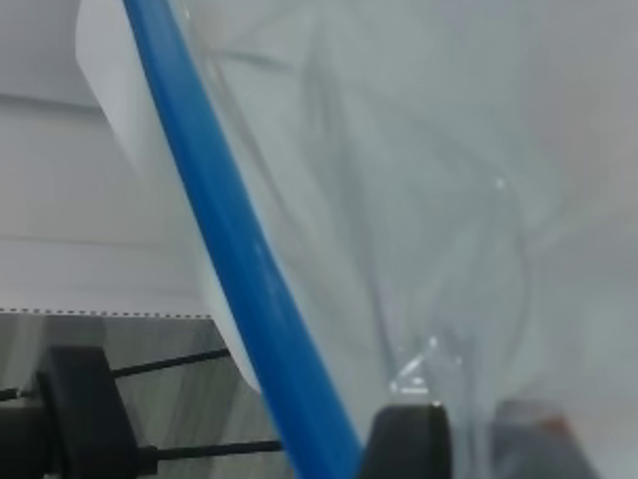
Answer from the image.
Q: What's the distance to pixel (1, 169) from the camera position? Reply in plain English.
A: 148.9 centimetres.
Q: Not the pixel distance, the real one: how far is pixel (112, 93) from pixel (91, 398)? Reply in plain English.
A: roughly 26.8 centimetres
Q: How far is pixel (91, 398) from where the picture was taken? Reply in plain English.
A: It's roughly 60.7 centimetres from the lens.
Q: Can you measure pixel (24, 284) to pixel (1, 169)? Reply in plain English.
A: Roughly 23.3 centimetres in a straight line.
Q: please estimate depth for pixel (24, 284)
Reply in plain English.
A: Pixel (24, 284) sits about 167.7 centimetres away.
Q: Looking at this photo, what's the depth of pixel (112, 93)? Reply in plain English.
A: Maybe 81.7 centimetres.
